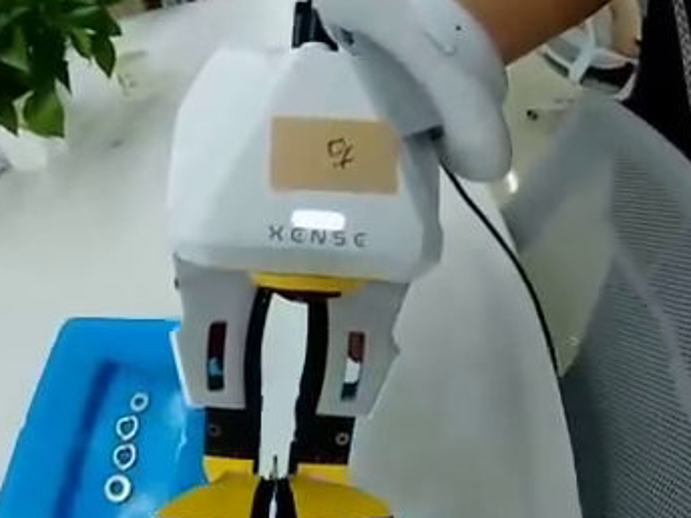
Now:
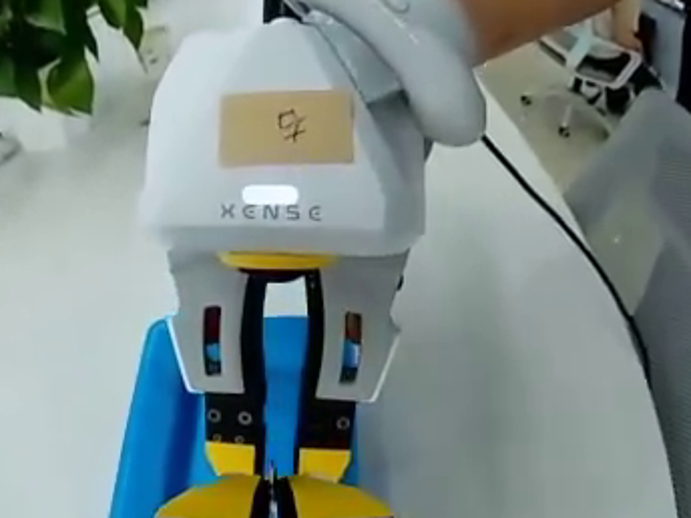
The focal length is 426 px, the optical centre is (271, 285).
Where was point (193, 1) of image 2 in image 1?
[199, 20]
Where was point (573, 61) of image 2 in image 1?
[577, 71]
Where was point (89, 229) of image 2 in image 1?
[53, 243]
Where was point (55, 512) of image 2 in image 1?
out of view
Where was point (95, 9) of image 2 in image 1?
[69, 41]
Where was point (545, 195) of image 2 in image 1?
[485, 210]
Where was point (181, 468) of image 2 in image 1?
[85, 447]
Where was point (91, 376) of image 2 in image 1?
[33, 368]
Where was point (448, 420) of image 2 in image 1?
hidden
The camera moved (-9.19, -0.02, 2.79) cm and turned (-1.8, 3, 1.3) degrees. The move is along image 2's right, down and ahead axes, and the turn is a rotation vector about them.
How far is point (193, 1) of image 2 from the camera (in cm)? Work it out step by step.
In image 1: (199, 20)
Lens distortion: too large to triangulate
Depth by eye ≈ 103.6 cm
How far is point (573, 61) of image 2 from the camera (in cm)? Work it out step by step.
In image 1: (577, 71)
Lens distortion: too large to triangulate
Depth by eye ≈ 136.8 cm
